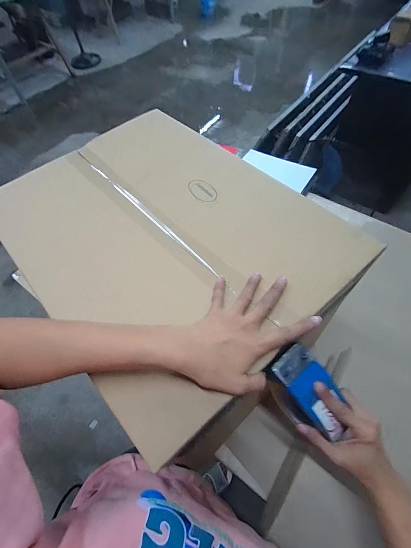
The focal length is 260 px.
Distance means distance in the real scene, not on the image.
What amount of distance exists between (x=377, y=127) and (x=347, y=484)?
2.38 meters

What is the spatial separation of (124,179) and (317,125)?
2.21m

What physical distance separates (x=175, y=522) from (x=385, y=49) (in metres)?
2.46

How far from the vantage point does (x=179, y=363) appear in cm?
23.1

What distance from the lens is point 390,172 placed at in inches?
83.28

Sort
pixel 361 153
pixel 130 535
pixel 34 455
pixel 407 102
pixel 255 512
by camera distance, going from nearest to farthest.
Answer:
pixel 130 535, pixel 255 512, pixel 34 455, pixel 407 102, pixel 361 153

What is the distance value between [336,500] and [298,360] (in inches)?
11.25

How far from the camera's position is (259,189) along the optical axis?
432 mm

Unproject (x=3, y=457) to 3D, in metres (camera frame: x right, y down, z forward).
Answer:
(-0.141, 0.129, 0.158)

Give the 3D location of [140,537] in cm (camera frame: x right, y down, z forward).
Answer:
(-4.8, 19.4, 16.5)

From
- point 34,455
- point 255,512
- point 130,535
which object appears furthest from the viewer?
point 34,455

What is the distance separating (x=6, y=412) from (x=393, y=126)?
2.58 m

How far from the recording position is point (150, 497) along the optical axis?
0.680ft

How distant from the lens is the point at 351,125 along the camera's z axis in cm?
211.4

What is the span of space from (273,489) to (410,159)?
2.36 m

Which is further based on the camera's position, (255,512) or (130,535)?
(255,512)

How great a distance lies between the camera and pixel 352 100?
205.2 centimetres

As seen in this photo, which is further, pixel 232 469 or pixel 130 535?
pixel 232 469

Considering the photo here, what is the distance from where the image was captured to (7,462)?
0.16 meters

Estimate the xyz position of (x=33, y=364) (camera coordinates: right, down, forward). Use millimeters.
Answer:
(-153, 81, 210)

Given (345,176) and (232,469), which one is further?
(345,176)

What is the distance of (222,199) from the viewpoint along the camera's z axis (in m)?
0.43

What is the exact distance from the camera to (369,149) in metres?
2.15
